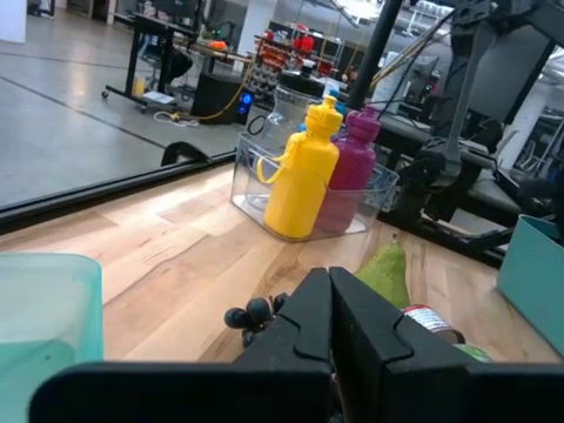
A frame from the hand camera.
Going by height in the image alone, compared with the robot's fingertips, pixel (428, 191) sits higher.
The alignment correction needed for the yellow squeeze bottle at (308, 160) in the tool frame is 6 mm right and 46 mm down.
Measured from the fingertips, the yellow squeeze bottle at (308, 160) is 392 mm away.
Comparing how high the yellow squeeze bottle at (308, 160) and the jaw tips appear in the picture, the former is higher.
